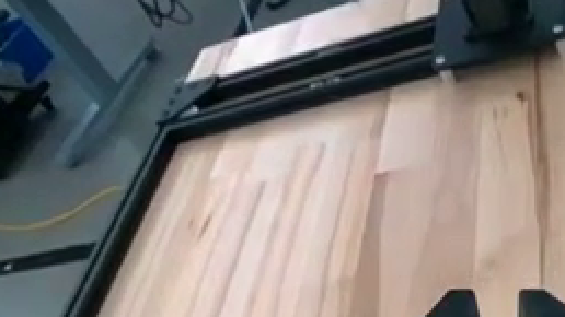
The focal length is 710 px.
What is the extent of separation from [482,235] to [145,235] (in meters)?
0.340

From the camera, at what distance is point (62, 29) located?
9.568 feet

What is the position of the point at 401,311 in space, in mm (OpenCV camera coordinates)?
(81, 105, 476)

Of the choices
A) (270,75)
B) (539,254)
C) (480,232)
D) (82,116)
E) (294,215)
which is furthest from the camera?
(82,116)

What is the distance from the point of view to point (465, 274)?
47.0 centimetres

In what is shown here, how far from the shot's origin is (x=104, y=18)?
12.203 ft

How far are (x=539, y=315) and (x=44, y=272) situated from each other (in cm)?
252.3

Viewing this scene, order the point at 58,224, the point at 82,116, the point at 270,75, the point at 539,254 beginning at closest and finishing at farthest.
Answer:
1. the point at 539,254
2. the point at 270,75
3. the point at 58,224
4. the point at 82,116

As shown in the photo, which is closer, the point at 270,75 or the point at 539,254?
the point at 539,254

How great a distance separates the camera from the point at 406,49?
0.700 m

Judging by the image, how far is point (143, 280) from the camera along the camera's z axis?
65.0 centimetres

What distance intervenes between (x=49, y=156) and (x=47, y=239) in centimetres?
55.9

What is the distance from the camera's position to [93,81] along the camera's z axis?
3.032m

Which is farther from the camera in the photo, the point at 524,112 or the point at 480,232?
the point at 524,112

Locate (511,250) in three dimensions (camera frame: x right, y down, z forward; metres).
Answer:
(0.156, 0.062, 0.463)

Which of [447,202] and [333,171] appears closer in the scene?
[447,202]

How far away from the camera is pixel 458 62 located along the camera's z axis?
24.07 inches

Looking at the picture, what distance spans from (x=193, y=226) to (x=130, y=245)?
0.069m

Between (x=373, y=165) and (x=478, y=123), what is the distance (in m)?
0.096

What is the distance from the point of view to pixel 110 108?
3029mm

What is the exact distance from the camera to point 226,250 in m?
0.622

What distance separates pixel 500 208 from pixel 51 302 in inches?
80.61

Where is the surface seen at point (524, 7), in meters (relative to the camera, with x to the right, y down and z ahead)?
(0.213, -0.135, 0.606)
